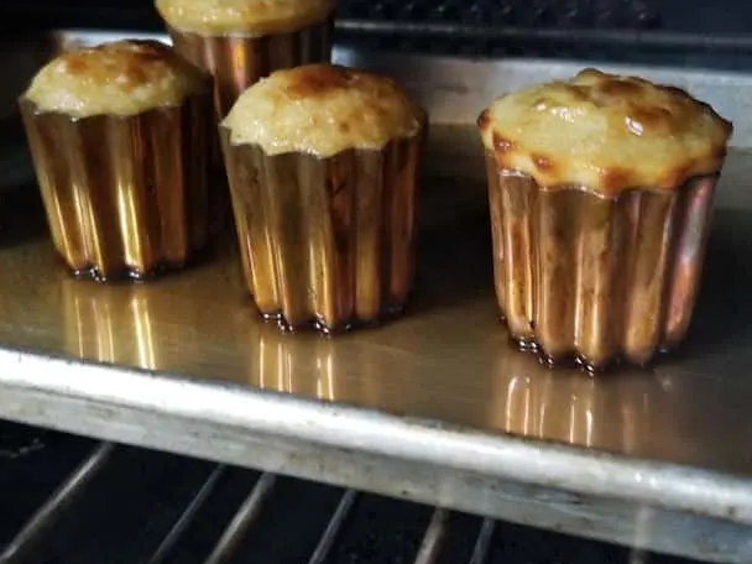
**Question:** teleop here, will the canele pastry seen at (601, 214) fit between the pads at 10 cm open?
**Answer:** yes

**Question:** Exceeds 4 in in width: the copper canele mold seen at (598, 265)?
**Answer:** no

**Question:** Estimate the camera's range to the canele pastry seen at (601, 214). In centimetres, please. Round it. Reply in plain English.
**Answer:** The z-distance from the camera to the canele pastry seen at (601, 214) is 37 cm.

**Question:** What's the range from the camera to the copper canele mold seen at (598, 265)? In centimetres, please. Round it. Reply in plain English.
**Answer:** In this image, the depth of the copper canele mold seen at (598, 265) is roughly 38 cm.

